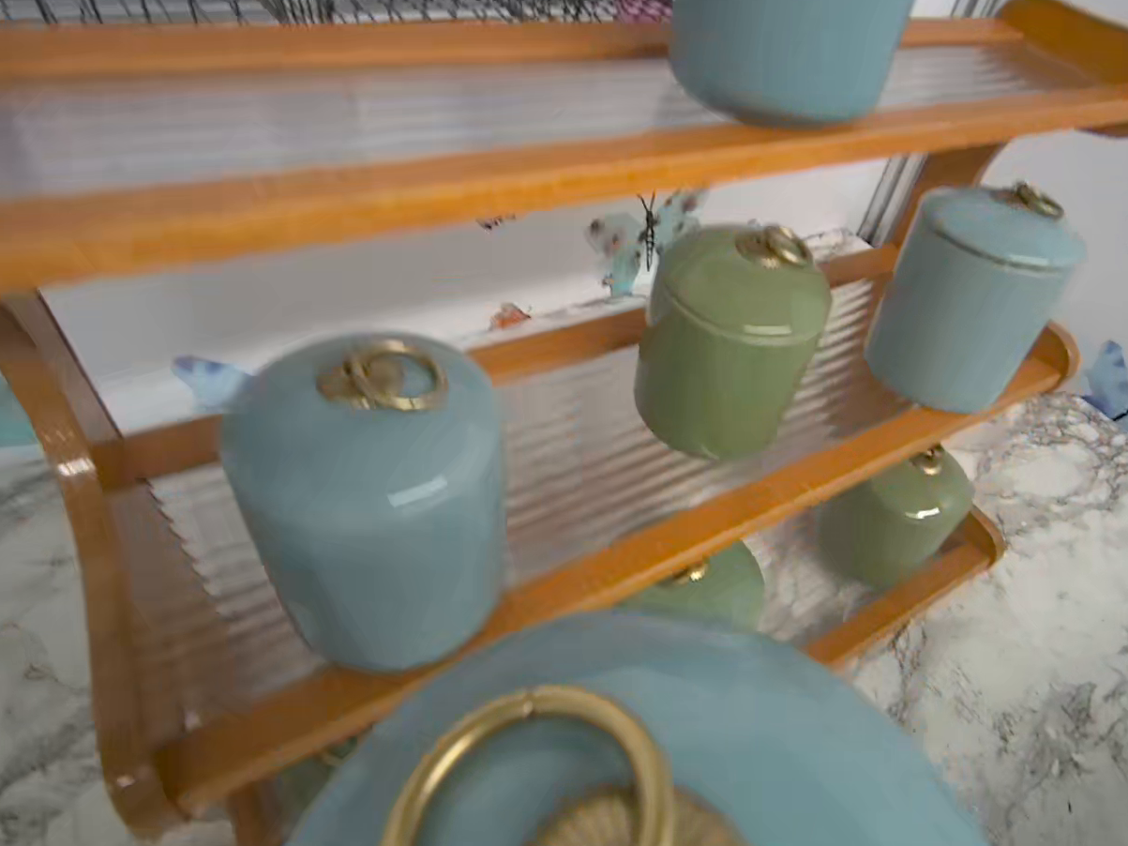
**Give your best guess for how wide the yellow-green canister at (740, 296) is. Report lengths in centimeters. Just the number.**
6.9

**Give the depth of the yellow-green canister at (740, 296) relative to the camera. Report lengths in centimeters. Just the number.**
24.7

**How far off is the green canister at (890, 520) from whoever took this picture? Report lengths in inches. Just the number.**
15.1

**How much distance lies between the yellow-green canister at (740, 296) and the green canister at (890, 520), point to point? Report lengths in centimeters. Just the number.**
20.3

